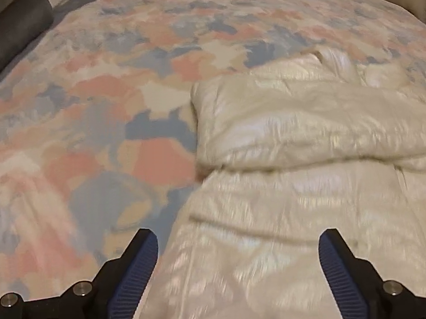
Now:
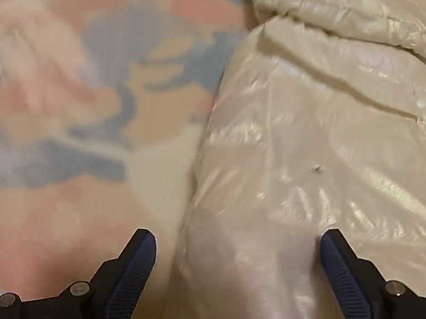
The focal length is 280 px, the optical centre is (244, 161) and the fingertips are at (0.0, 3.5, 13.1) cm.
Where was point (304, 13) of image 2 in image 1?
[236, 164]
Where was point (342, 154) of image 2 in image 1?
[254, 307]
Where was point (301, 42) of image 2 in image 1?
[225, 205]
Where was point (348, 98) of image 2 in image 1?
[275, 244]
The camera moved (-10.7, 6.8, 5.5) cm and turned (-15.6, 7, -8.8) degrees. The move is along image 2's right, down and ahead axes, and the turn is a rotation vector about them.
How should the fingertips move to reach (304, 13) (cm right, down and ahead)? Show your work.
Same point in image 1: (236, 164)
Lens distortion: too large to triangulate
Depth ≈ 26.6 cm
Right of the camera ≈ 6.5 cm
Down from the camera ≈ -16.0 cm
Offset = (right, down, depth) - fingertips = (6.5, -16.0, 26.6) - (0.0, 3.5, 13.1) = (6.5, -19.5, 13.5) cm
Is that point where the fingertips would close? no
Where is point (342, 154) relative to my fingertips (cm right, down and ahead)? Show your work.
Same point in image 1: (254, 307)
Lens distortion: noticeable, but triangulation still works here
Without the rotation = (254, 307) rotated by (15.6, -7, 8.8) degrees = (205, 218)
Parallax in x = 205 - 342 = -137 px
Pixels from centre = 205 - 244 = -39 px
Depth = (focal length · move right - pixels from centre · move ahead) / parallax = (280 · (-10.7) - (-39) · 5.5) / (-137) = (-2996 - (-214.5)) / (-137) = -2781.5 / (-137) = 20.3 cm
Right of the camera ≈ 7.5 cm
Down from the camera ≈ -0.5 cm
Offset = (right, down, depth) - fingertips = (7.5, -0.5, 20.3) - (0.0, 3.5, 13.1) = (7.5, -4.0, 7.2) cm
Is that point where the fingertips would close? no
